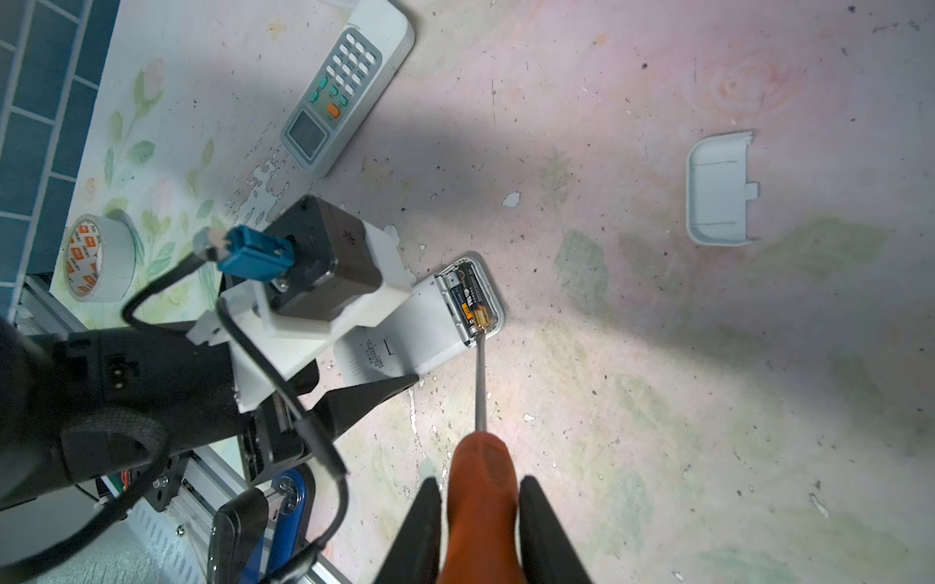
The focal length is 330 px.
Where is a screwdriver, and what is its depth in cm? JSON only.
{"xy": [482, 558], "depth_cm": 6.7}
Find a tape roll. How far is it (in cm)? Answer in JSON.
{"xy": [99, 256], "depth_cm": 35.6}
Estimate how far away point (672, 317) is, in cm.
19.2
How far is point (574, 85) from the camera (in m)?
0.214
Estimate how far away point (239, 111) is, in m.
0.323
